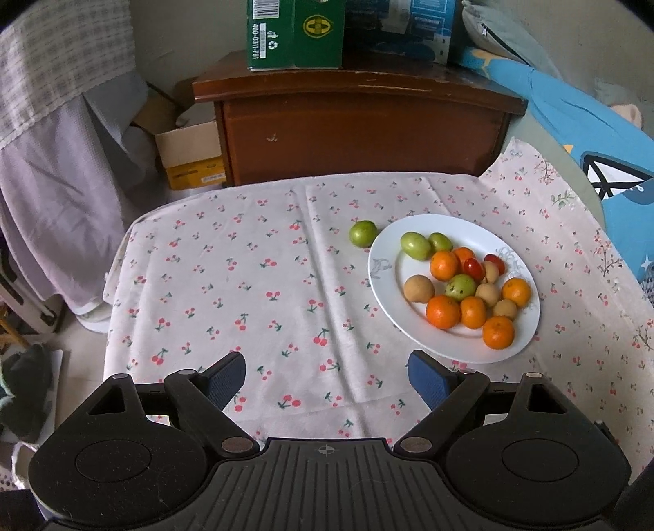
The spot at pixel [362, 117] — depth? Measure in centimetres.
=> 37.0
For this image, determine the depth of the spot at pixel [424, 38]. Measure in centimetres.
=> 43.0
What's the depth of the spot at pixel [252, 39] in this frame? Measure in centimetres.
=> 26.4
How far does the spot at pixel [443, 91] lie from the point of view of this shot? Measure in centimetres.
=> 33.4
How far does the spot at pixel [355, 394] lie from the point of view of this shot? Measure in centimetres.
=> 23.8
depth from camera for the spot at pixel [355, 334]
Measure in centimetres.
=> 27.4
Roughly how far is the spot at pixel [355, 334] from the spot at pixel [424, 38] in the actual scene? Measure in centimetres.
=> 56.8
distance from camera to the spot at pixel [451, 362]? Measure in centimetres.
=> 25.4
